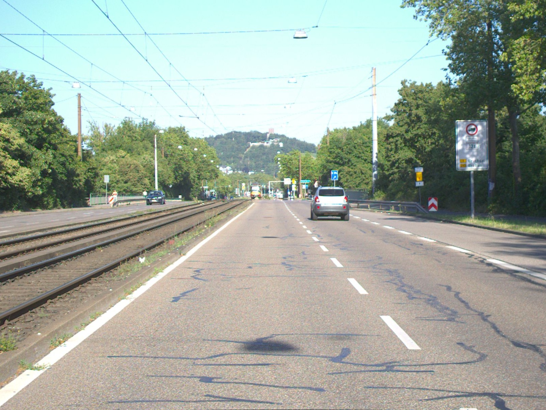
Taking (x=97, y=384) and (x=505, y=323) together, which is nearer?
(x=97, y=384)

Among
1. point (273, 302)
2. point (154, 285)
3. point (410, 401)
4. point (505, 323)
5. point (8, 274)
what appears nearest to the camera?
point (410, 401)

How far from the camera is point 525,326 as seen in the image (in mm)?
13287

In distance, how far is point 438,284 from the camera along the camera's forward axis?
63.0 ft

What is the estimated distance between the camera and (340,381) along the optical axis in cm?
938

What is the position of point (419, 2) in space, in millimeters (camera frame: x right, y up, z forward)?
(8189, 11195, 65077)

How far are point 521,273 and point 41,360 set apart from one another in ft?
44.7

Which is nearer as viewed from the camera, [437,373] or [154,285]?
[437,373]

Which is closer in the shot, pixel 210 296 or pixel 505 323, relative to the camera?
pixel 505 323

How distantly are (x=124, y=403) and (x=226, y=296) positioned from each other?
27.6 ft

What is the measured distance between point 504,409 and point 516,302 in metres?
8.18

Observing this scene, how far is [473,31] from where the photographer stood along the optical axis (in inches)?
2423

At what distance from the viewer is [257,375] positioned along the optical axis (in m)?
9.71

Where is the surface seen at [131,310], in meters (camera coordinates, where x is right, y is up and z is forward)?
(-1.80, -1.33, 14.93)

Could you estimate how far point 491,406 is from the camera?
8.36 metres

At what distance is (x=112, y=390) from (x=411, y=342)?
396 centimetres

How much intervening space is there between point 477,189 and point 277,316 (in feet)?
202

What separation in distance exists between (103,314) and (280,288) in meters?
4.97

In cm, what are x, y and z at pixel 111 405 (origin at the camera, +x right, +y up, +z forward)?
(-115, -141, 833)

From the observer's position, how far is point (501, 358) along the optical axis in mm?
10845

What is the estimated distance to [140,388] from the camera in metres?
9.12

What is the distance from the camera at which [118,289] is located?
17.9m

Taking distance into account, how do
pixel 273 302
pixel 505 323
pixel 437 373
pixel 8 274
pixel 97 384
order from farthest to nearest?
pixel 8 274 → pixel 273 302 → pixel 505 323 → pixel 437 373 → pixel 97 384
